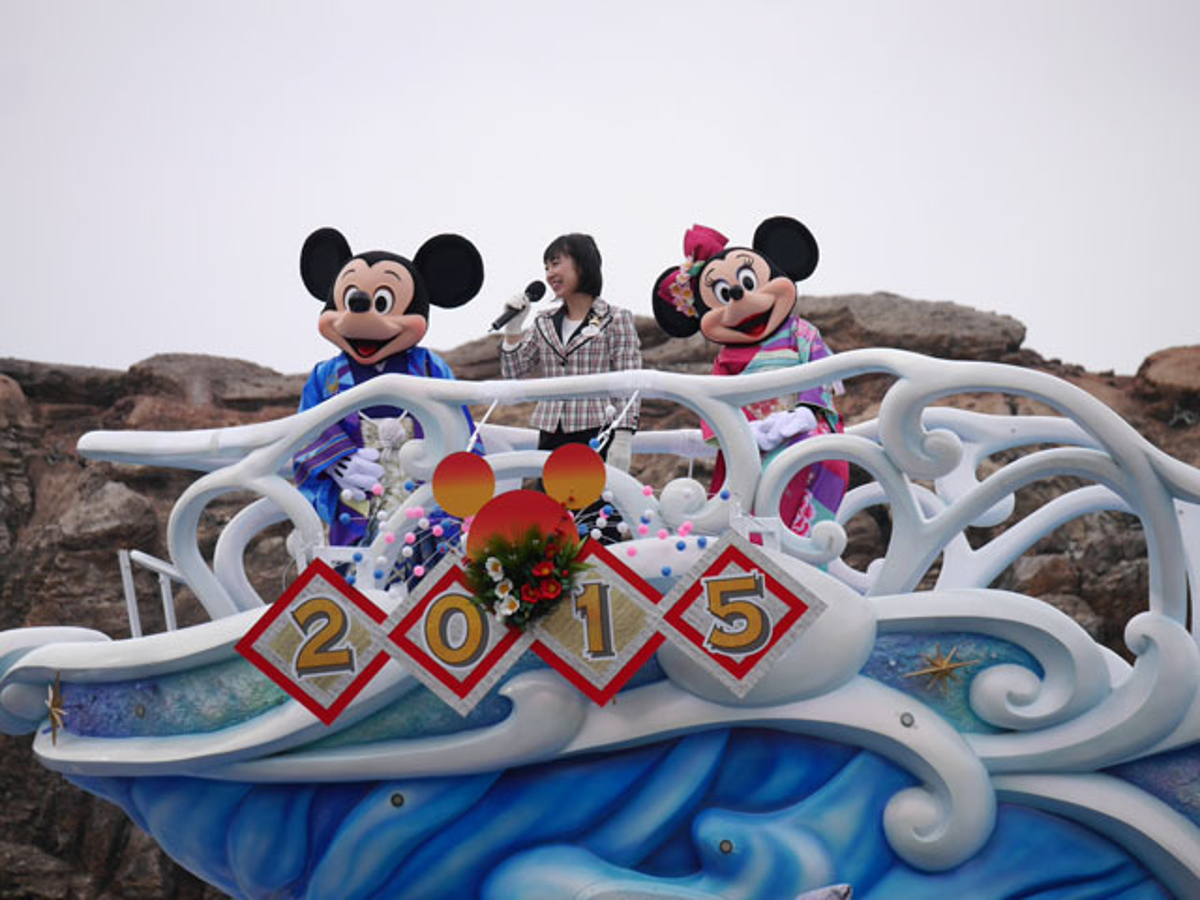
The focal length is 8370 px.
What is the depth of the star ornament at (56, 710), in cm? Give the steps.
Endpoints: (52, 682), (56, 741)
Physical size ≈ 23.3 cm
Size in pixels = √((56 − 52)² + (741 − 682)²) = 59 px
Depth = focal length × physical size ÷ size in pixels = 8370 × 23.3 ÷ 59 = 3305.4 cm
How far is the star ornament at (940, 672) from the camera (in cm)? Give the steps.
Endpoints: (903, 676), (977, 662)
Physical size ≈ 29.1 cm
Size in pixels = √((977 − 903)² + (676 − 662)²) = 75 px
Depth = focal length × physical size ÷ size in pixels = 8370 × 29.1 ÷ 75 = 3247.6 cm
